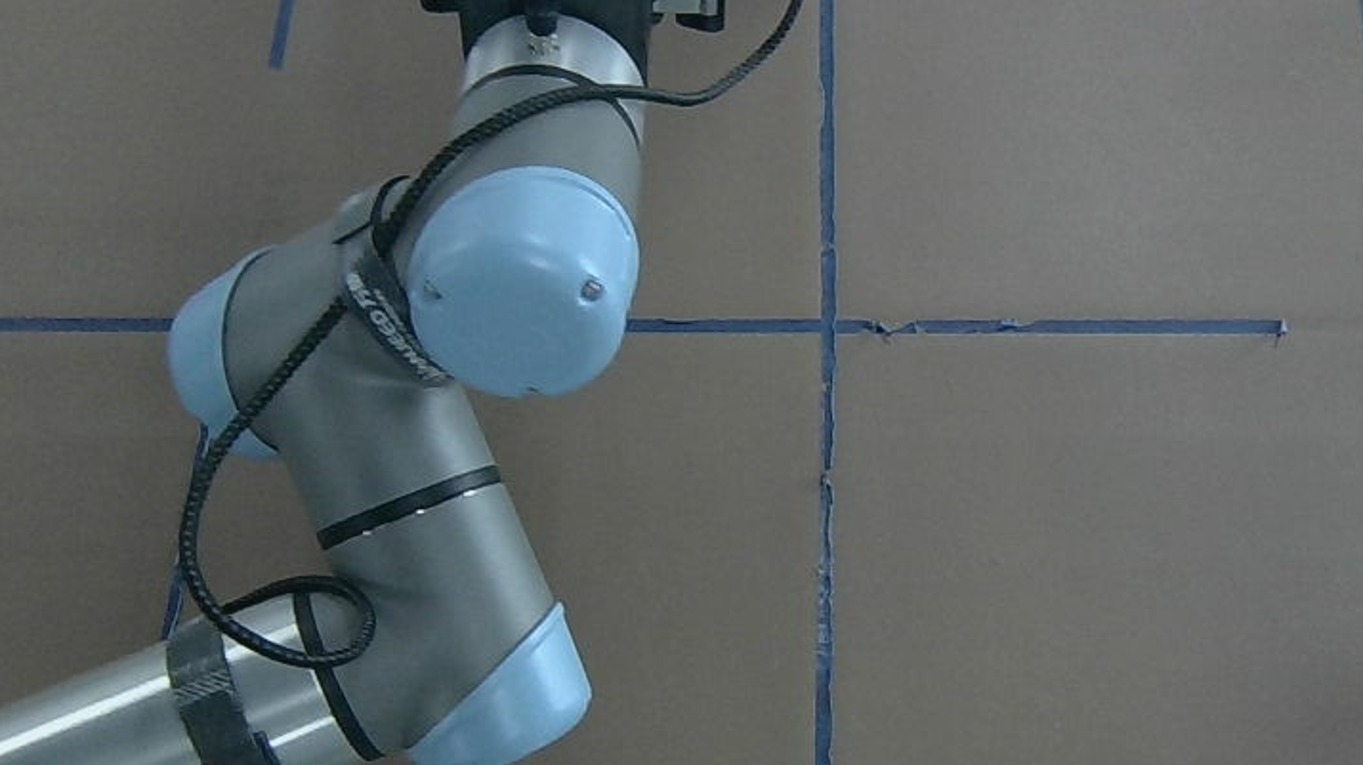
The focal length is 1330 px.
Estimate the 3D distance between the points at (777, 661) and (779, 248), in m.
0.29
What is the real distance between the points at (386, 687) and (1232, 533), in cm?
54.2
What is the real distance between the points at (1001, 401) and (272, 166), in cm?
53.5
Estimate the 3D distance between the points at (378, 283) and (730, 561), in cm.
37.9
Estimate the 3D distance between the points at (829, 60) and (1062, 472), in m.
0.36
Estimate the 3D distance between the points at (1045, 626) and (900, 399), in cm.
17.7
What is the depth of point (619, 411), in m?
0.88
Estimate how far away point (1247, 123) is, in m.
0.96
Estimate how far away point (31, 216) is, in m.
0.93
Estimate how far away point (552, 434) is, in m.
0.87
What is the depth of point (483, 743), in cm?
51.5
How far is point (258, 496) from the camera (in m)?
0.85
